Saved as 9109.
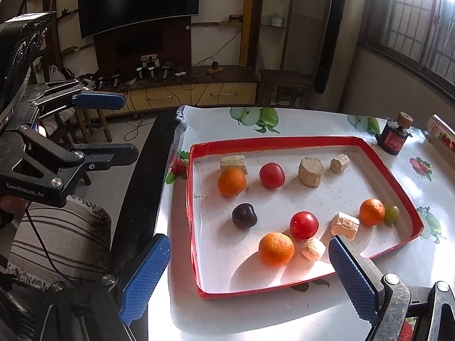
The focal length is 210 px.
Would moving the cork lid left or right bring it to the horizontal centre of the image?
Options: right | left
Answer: left
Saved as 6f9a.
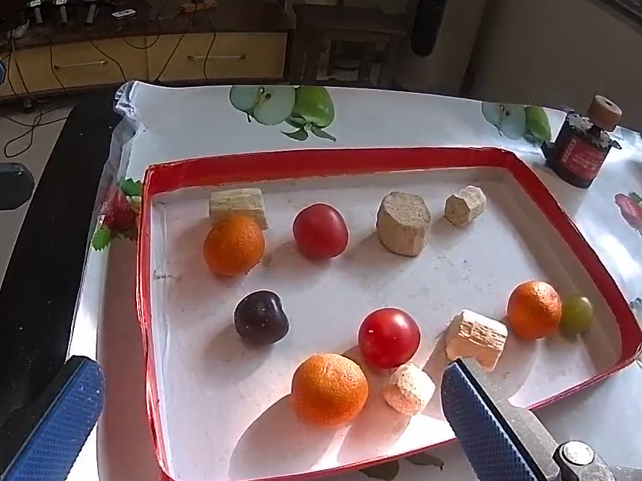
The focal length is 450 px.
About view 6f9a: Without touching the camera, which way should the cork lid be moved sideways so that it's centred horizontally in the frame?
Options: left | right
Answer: left
